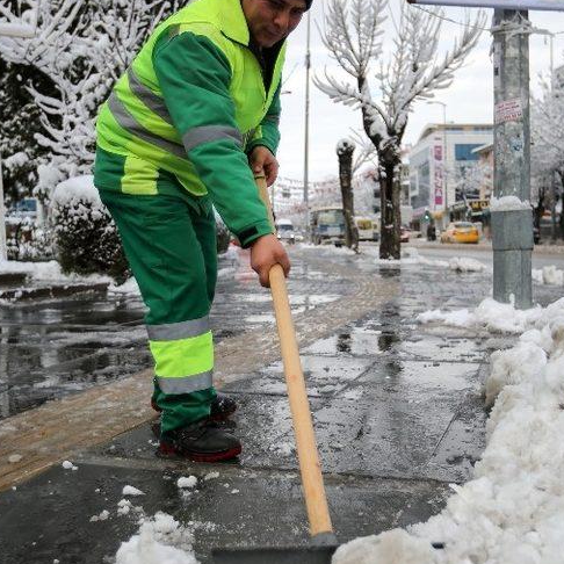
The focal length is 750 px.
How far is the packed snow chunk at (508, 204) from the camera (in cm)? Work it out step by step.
Edges: (489, 205), (530, 203)
Physical size ~ 33.3 cm
Size in the image = sqrt((530 - 489)**2 + (205 - 203)**2) = 41 px
Depth = focal length * physical size / size in the image = 750 * 33.3 / 41 = 609.1 cm
